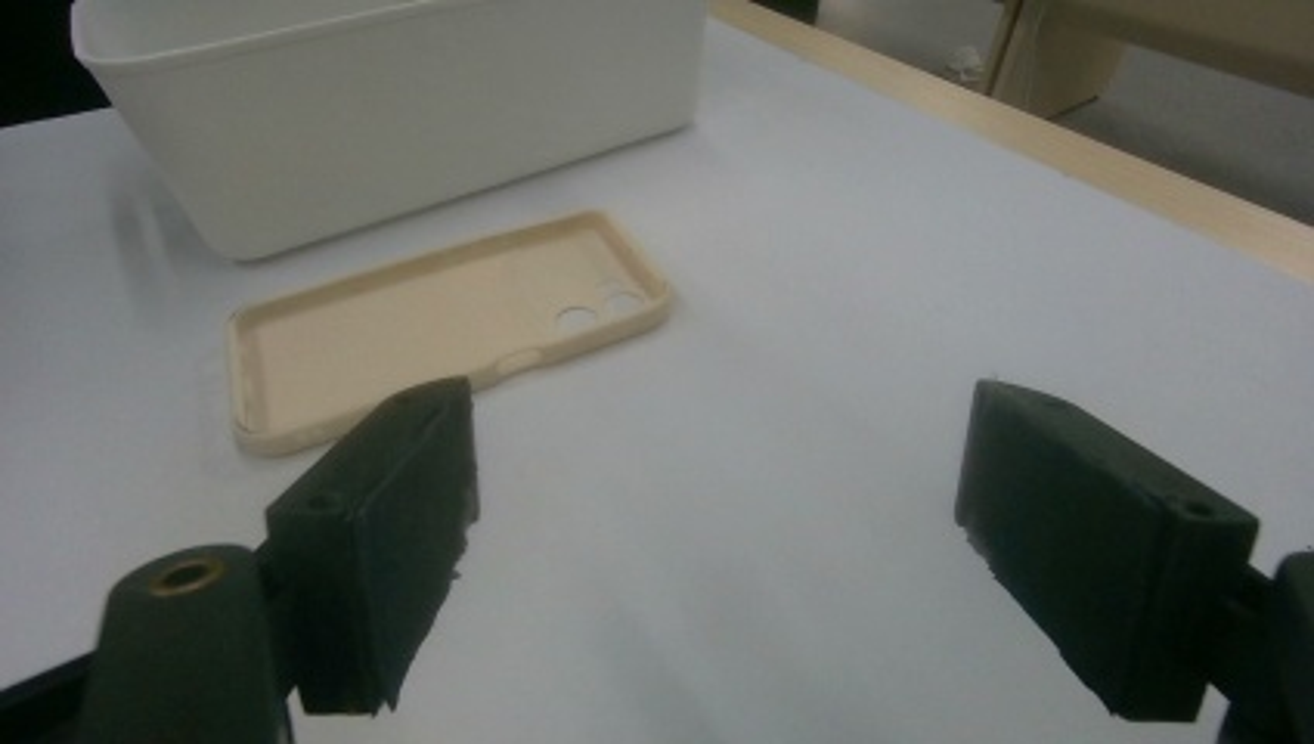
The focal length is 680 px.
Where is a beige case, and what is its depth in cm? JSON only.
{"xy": [419, 327], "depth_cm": 27.3}
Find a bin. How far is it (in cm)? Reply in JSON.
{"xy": [401, 94], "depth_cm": 29.0}
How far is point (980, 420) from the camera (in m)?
0.092
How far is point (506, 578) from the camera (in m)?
0.198
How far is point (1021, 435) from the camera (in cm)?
8.4
